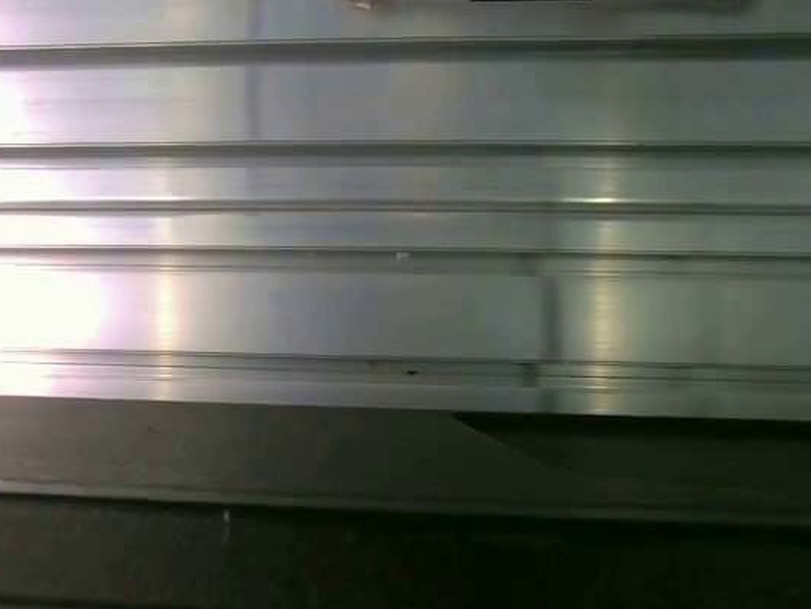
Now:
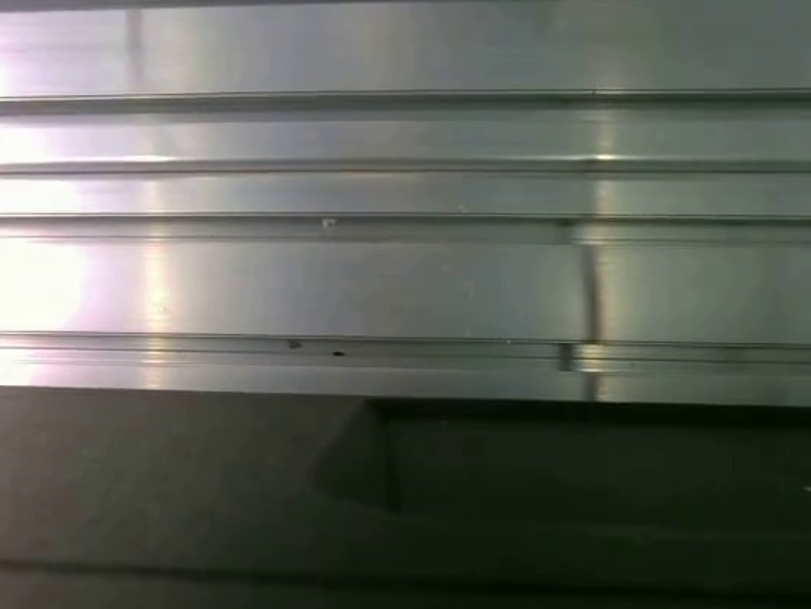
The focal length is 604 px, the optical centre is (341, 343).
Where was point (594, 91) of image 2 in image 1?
[608, 141]
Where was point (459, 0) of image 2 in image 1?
[492, 62]
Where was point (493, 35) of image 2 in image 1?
[521, 92]
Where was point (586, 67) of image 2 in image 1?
[602, 121]
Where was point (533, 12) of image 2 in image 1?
[556, 73]
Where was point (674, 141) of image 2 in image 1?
[677, 185]
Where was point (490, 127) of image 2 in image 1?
[518, 171]
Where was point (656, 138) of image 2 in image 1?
[662, 182]
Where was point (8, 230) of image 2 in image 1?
[87, 257]
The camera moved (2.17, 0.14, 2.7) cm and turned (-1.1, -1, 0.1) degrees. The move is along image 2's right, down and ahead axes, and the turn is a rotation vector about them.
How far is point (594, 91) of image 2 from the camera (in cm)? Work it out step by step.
In image 1: (608, 141)
Lens distortion: small
With the camera's turn undone = (608, 141) rotated by (1.1, 1, -0.1) degrees = (622, 126)
Shift in y = 126 − 91 = 35 px
Pixels from centre = 126 − 343 = -217 px
Depth = (focal length × move down − pixels from centre × move ahead) ÷ shift = (604 × 0.14 − (-217) × 2.7) ÷ 35 = (84.56 − (-585.9)) ÷ 35 = 670.46 ÷ 35 = 19.2 cm
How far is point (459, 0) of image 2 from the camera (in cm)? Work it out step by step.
In image 1: (492, 62)
Lens distortion: small
With the camera's turn undone = (492, 62) rotated by (1.1, 1, -0.1) degrees = (504, 46)
Shift in y = 46 − 0 = 46 px
Pixels from centre = 46 − 343 = -297 px
Depth = (focal length × move down − pixels from centre × move ahead) ÷ shift = (604 × 0.14 − (-297) × 2.7) ÷ 46 = (84.56 − (-801.9)) ÷ 46 = 886.46 ÷ 46 = 19.3 cm
